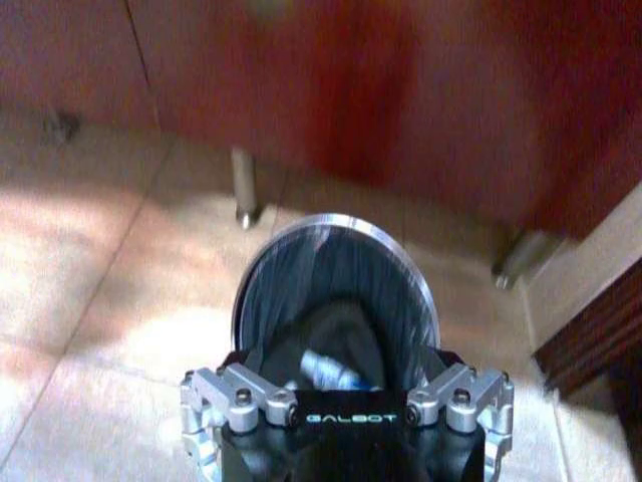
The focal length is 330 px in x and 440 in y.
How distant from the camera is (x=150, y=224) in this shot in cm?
72.5

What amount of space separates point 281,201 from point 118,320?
385mm

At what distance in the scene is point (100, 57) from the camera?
516 millimetres

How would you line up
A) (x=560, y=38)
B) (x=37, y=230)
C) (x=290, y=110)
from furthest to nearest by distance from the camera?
(x=37, y=230)
(x=290, y=110)
(x=560, y=38)

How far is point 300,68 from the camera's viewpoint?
1.557 ft

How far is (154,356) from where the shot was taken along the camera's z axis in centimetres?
59.6

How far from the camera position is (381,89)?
474mm

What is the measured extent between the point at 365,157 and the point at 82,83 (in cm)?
48.6

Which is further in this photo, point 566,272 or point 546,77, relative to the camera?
point 566,272

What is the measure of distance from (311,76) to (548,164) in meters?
0.376

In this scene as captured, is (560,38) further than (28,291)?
No

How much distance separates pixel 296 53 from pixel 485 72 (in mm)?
257

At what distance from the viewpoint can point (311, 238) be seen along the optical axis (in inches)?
16.15

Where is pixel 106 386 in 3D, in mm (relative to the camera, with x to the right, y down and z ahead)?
(-374, 180, 564)

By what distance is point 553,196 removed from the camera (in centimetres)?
53.9

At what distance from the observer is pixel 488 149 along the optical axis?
0.505 metres

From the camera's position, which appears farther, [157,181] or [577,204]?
[157,181]

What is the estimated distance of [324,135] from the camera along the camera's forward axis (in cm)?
53.8

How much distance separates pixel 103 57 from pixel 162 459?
48.7 cm

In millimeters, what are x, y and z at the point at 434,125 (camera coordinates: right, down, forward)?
(168, -137, 494)

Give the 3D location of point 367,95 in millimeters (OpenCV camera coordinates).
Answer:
(65, -167, 484)

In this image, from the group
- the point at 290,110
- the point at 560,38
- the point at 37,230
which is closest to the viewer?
the point at 560,38

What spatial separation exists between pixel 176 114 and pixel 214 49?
0.134 metres
